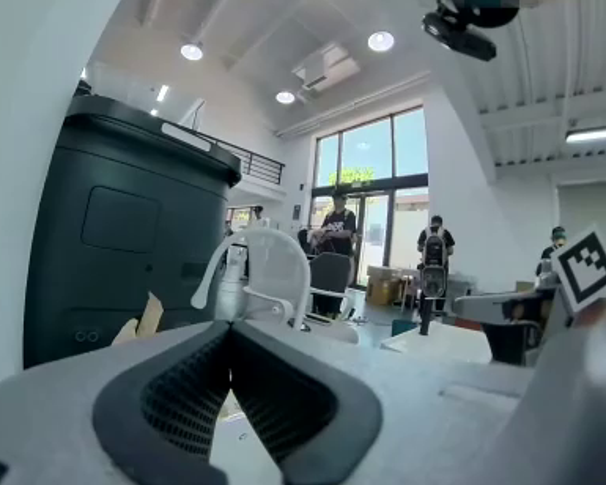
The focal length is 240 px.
the point at 389,106 depth from viewpoint - 5.5 m.
the point at 439,112 depth from viewpoint - 4.8 m.
the point at 345,10 depth from viewpoint - 3.6 m.
the point at 362,145 depth from viewpoint - 6.5 m.
the point at 361,107 depth from viewpoint - 6.0 m.
the point at 269,25 depth from viewpoint - 4.0 m.
the point at 81,211 z distance from camera - 0.3 m.
